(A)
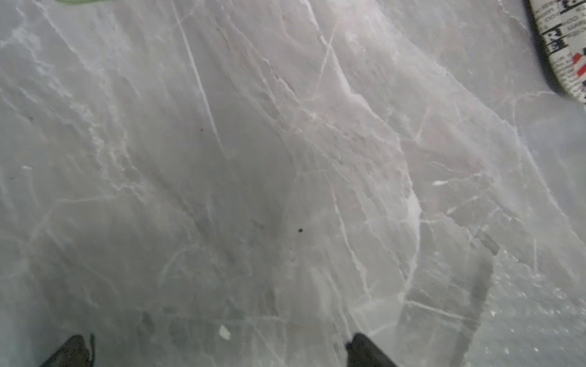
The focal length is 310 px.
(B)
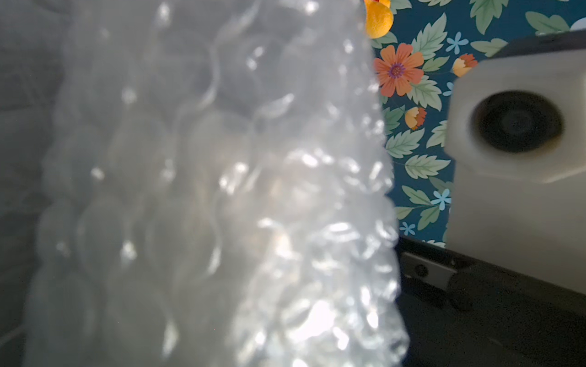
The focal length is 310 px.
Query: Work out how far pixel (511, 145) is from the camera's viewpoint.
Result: 112 millimeters
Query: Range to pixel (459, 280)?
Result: 135 millimeters
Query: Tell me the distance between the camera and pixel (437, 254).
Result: 150 millimeters
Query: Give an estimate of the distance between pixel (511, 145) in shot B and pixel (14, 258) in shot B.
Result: 143 millimeters
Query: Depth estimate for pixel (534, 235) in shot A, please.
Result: 221 millimeters
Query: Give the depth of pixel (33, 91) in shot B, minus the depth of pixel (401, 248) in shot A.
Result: -102 millimeters
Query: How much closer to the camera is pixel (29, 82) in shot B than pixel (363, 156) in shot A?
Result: 99 millimeters
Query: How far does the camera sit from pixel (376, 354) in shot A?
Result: 89 millimeters
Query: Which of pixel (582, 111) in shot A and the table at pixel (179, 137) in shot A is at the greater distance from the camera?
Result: pixel (582, 111) in shot A
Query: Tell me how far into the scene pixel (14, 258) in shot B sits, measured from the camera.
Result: 61 millimeters
